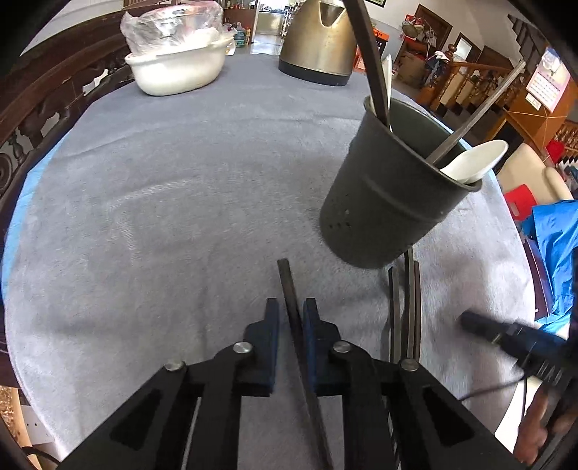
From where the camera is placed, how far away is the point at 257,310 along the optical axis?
128mm

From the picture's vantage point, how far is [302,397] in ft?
0.35

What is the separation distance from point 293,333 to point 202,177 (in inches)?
5.49

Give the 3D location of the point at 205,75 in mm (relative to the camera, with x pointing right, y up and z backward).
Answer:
(-124, 257, -239)

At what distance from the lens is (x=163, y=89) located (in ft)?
0.74

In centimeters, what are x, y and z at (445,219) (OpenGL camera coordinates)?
(17.9, 3.2, -20.6)

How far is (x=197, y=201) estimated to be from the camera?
15.6cm

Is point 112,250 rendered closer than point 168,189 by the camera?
Yes

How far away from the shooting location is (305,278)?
0.14 meters

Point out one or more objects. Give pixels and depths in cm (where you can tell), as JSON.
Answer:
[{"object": "single dark chopstick", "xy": [287, 282], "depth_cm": 13.8}, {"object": "dark grey utensil holder", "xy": [382, 202], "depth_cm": 10.2}, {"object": "metal kettle", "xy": [318, 39]}]

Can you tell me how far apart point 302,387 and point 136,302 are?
0.373ft

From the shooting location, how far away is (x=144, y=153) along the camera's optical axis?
0.17 meters

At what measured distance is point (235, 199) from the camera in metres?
0.16

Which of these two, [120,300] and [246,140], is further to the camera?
[246,140]

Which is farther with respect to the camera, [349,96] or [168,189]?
[349,96]

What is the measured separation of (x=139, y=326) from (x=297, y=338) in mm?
97

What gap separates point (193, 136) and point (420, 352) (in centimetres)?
28.2

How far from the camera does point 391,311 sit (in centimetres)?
14.2
